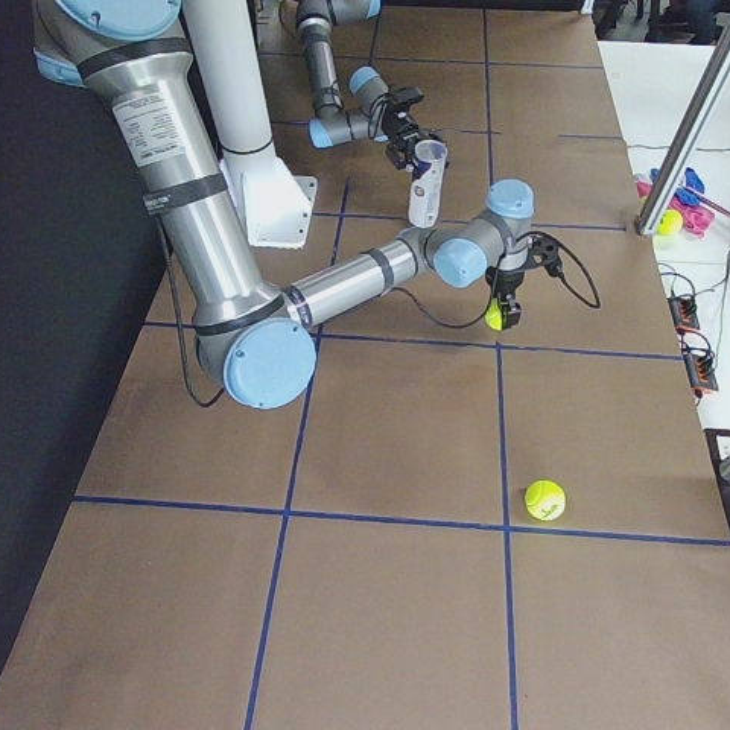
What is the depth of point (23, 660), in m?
0.890
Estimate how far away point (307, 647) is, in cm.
90.1
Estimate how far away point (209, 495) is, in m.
1.044
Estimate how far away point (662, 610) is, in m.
0.931
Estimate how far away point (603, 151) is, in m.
1.639
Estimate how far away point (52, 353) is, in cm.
108.3
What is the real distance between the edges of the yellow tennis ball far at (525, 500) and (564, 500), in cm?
6.7
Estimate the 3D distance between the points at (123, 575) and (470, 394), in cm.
72.0
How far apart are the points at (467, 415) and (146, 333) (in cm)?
73.3
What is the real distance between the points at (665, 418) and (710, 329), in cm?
40.1
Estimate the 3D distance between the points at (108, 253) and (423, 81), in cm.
117.9
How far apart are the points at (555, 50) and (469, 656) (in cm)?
196.0
